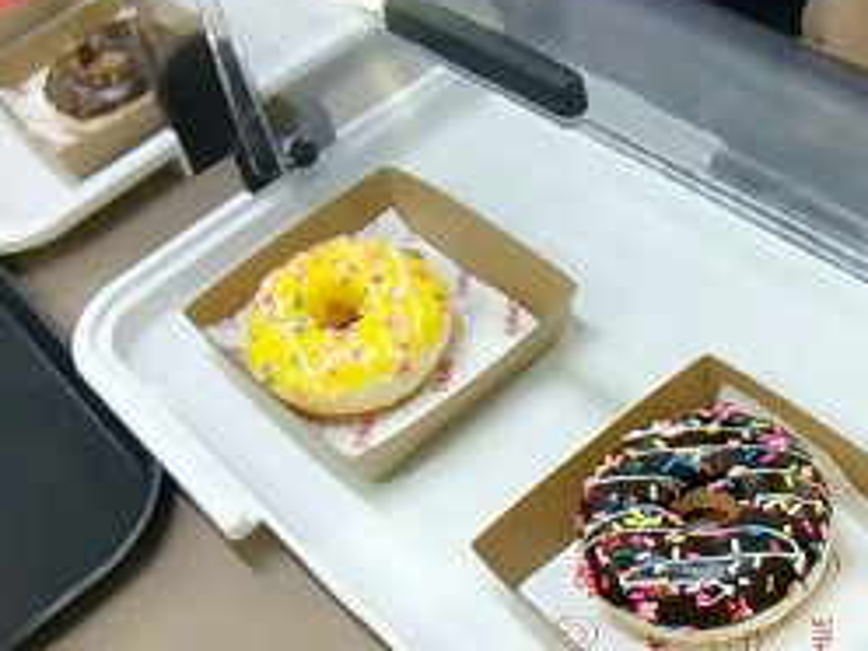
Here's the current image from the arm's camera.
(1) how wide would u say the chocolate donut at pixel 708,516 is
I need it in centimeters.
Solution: My estimate is 9.0 cm.
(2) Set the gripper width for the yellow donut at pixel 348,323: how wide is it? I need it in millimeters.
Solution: Just about 94 mm.
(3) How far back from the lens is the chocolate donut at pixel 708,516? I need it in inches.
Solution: Approximately 17.5 in.
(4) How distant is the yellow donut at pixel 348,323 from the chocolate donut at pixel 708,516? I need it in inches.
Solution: My estimate is 7.9 in.
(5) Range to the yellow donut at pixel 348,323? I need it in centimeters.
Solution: 56.6 cm or so.
